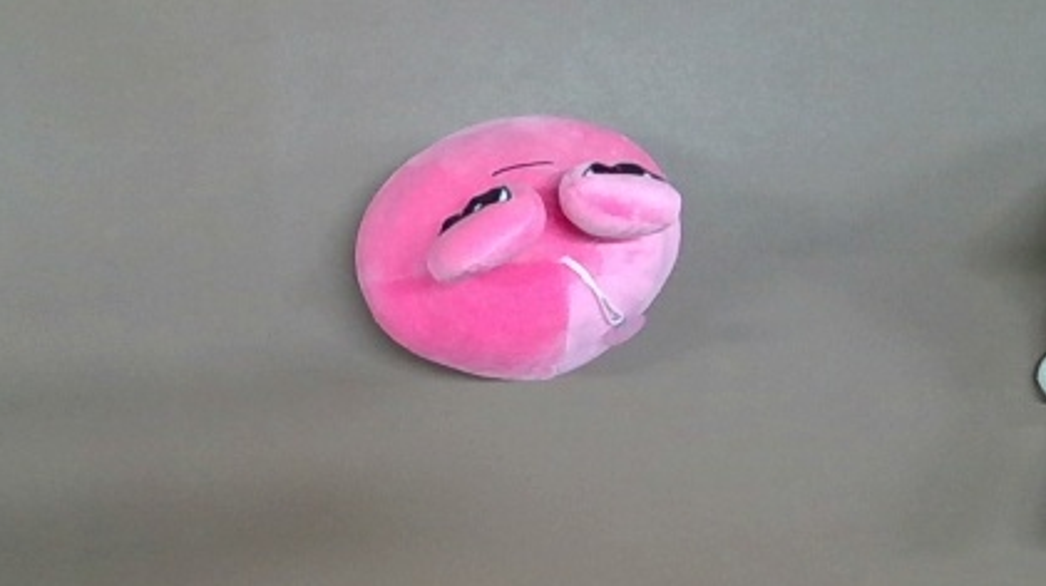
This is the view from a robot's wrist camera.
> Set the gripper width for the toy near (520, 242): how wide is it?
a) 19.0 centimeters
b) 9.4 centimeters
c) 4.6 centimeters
a
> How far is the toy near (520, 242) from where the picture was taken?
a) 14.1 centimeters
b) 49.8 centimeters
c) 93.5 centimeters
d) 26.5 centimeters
b
